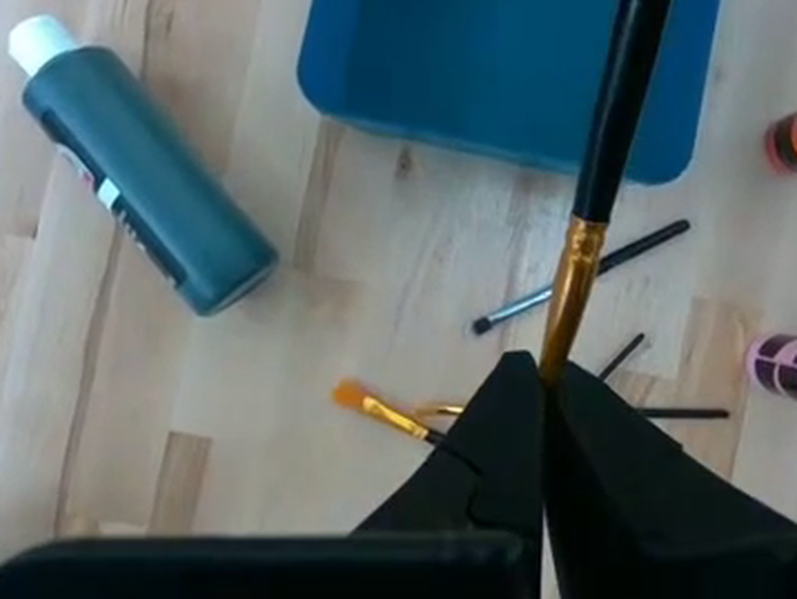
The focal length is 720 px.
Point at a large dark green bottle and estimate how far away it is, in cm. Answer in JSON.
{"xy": [143, 177], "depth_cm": 34.0}
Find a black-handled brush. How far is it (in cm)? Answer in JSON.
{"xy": [633, 10], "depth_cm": 8.2}
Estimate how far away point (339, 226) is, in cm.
39.2
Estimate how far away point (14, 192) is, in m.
0.376
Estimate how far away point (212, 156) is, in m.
0.387
